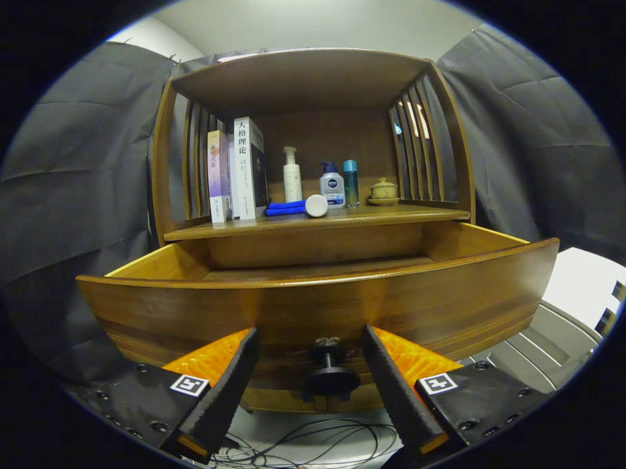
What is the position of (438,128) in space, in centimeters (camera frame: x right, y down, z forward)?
(77.3, -76.4, 104.8)

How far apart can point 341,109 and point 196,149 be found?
463 mm

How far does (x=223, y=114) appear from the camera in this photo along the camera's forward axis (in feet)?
1.764

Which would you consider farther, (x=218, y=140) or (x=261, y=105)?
(x=261, y=105)

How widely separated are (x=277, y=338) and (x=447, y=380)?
0.111 m

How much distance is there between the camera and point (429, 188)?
0.452 m

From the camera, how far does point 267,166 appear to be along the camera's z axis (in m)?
0.644

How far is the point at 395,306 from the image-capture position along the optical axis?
0.426 ft

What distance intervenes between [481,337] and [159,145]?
0.553 metres

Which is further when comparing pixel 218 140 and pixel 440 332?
pixel 218 140

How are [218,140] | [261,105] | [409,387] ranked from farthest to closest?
[261,105]
[218,140]
[409,387]

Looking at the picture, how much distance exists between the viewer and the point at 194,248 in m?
0.389

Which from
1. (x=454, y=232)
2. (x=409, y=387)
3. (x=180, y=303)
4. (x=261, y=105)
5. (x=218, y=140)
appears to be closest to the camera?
(x=409, y=387)

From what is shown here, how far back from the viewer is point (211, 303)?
12.8cm

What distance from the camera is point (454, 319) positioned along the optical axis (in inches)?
5.26

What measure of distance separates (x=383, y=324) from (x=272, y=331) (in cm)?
7.5

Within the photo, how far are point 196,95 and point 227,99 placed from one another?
0.313 ft

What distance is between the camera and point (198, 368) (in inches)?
3.05

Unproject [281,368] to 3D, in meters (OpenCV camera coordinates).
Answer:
(-0.025, 0.117, 0.138)

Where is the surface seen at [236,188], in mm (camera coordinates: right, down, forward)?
(-167, -117, 453)

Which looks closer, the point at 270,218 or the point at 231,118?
the point at 270,218

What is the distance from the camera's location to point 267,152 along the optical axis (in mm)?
636

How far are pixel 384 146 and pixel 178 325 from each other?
0.721m
